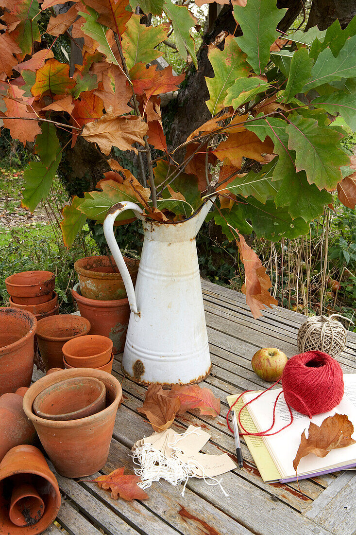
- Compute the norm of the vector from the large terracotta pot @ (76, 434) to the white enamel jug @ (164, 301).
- Around 0.335 m.
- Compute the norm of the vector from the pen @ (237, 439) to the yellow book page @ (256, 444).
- Around 0.034 m.
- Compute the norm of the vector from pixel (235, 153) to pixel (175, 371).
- Around 0.447 m.
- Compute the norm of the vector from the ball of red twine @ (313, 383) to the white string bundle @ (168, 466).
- Around 0.305 m.
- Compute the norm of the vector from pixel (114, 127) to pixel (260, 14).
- Around 0.338 m.
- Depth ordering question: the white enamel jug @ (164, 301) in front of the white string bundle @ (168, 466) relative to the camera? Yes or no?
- no
